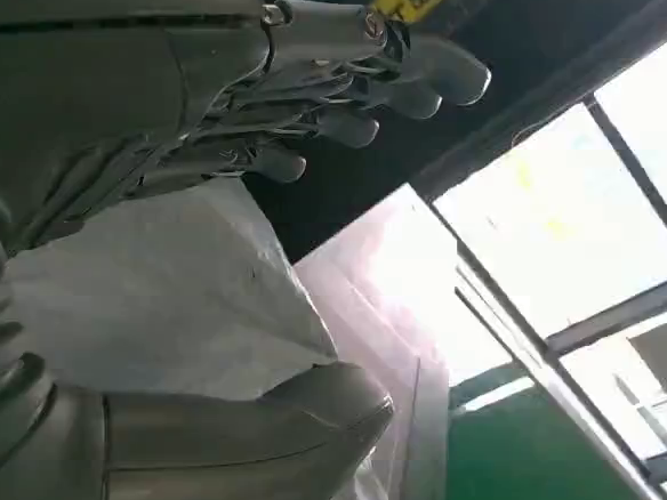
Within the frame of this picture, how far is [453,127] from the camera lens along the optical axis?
260 mm

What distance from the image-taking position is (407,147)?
27.2 cm

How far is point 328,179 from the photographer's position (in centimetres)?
29.5

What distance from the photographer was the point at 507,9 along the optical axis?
0.744 ft

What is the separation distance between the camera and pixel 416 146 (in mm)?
270
